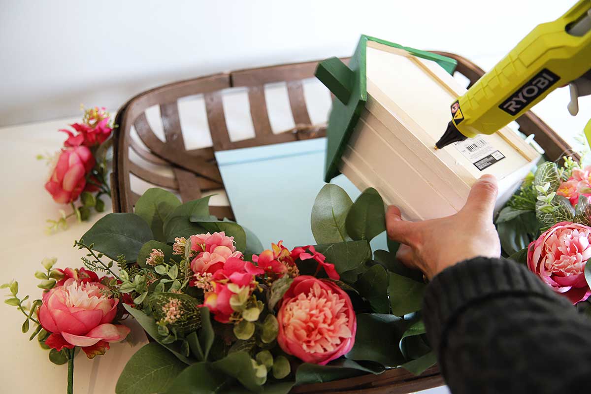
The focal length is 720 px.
Which is the more distant of the pink peony flower at x=80, y=316 and the green birdhouse roof?
Answer:
green birdhouse roof
Which is the more distant of point x=74, y=228 and point x=492, y=148?
Answer:
point x=74, y=228
Report the depth value at the wooden birdhouse. Answer in cm. Digits only.
Answer:
63.7
the depth at point x=109, y=320 (cm)? Digits only.
Answer:
60.6
Estimate the camera's range to point x=373, y=327. Answer in cm. Digits only.
Answer:
59.0
